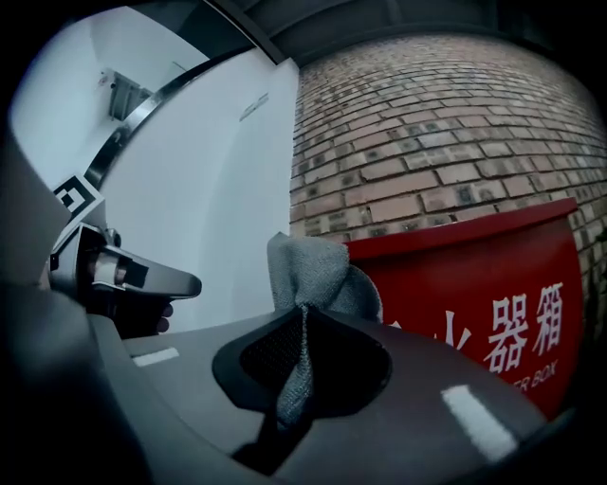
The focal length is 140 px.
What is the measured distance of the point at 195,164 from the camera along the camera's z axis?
0.398 metres

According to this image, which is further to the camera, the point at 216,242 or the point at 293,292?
the point at 216,242

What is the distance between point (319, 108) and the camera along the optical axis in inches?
21.96

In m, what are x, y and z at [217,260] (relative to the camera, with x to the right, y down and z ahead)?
(-0.243, 0.060, 0.358)

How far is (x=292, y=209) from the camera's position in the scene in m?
0.455

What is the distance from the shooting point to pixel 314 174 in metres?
0.446

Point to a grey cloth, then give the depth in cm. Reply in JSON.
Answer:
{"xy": [309, 276], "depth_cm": 11.7}

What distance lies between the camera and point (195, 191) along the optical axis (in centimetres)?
38.9

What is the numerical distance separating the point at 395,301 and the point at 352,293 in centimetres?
3.6

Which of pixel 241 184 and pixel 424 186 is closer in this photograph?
pixel 424 186

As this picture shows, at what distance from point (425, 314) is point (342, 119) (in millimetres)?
643

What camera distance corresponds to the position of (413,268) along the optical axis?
0.096 meters

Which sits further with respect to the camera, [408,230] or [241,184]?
[241,184]

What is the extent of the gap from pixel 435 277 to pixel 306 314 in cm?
10.3

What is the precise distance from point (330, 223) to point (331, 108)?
57.2 cm

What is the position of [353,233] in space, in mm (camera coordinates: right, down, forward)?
(114, -14, 333)

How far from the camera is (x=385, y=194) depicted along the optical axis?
12.29 inches

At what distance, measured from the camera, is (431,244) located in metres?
0.086
